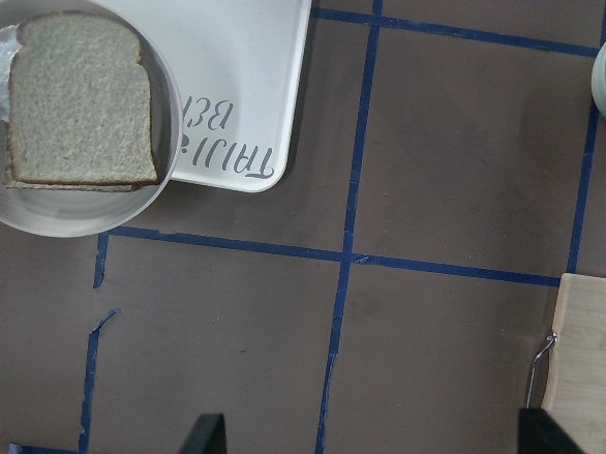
Depth-wise, along the approach, the bread near (79,128) lies in front of the fingers by 8.6 in.
To bring the tool in line with the bread near (79,128), nudge it left.
Looking through the wrist camera, the vertical separation between the gripper's forward line and the bread near (79,128) is 5.1 in up.
